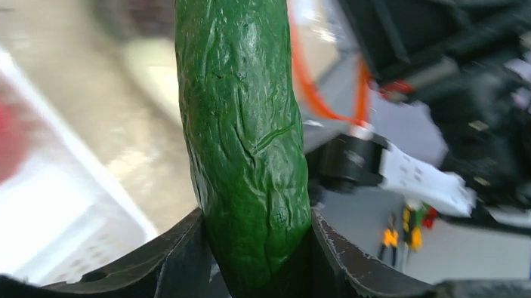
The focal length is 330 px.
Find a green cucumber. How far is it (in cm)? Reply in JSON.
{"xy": [238, 103], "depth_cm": 10.4}
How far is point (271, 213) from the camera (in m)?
0.107
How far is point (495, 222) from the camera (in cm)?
48.0
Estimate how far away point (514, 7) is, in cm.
19.0
